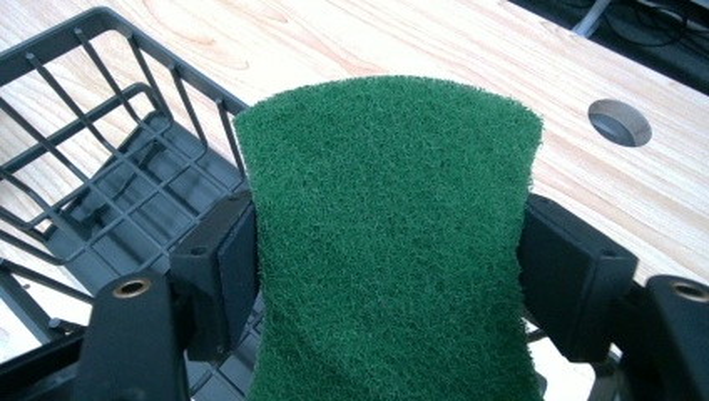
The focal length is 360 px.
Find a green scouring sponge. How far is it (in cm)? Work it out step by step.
Location: (393, 243)
Opposite edges: (260, 238), (519, 238)
Span in the image = 519 - 260 = 259 px
True span ≈ 5.7 cm
Depth = focal length · true span / span in the image = 360 · 5.7 / 259 = 7.9 cm
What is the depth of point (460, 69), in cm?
30.5
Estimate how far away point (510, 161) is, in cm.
7.8
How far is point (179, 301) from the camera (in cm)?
6.4
